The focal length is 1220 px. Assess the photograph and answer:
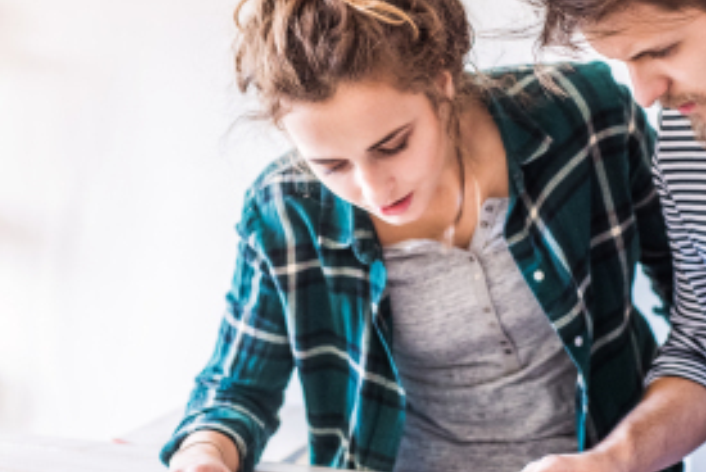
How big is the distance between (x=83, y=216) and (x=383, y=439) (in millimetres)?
1985

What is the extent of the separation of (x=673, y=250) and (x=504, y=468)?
1.09ft

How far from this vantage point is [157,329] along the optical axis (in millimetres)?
3253

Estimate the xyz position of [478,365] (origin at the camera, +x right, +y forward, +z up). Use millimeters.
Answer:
(147, 1429, -151)

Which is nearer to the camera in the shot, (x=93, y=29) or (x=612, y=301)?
(x=612, y=301)

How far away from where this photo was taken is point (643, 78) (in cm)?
111

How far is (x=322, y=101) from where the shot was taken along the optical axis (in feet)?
3.98

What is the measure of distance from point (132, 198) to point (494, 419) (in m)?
1.96

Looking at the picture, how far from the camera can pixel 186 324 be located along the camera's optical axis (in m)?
3.24

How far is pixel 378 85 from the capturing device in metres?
1.22

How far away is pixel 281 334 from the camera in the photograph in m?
1.44

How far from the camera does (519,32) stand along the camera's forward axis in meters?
1.21

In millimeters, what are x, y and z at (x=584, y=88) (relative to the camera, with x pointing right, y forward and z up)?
(276, 1445, 176)

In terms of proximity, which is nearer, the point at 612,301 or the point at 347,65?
the point at 347,65

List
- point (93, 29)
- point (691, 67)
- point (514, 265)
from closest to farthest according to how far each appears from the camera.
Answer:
point (691, 67), point (514, 265), point (93, 29)

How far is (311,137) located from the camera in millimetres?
1229

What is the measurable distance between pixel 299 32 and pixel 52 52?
7.12 ft

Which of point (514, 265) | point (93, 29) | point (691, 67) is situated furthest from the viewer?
point (93, 29)

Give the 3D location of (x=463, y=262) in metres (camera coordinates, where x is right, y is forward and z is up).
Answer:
(0.13, 1.39, -0.03)

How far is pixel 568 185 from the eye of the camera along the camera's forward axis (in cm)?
139

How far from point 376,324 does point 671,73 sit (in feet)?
1.54

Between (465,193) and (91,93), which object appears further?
(91,93)

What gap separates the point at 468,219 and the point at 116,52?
2.00 metres
